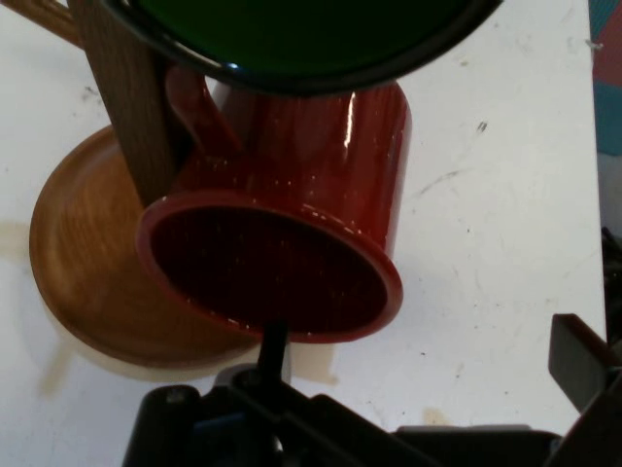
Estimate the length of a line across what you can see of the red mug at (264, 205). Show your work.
Real size ≈ 8.4 cm
Edge pixels: (162, 198), (396, 216)
Size in the image = √((396 − 162)² + (216 − 198)²) = 235 px
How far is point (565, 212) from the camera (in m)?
0.334
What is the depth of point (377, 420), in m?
0.280
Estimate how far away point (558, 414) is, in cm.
28.3
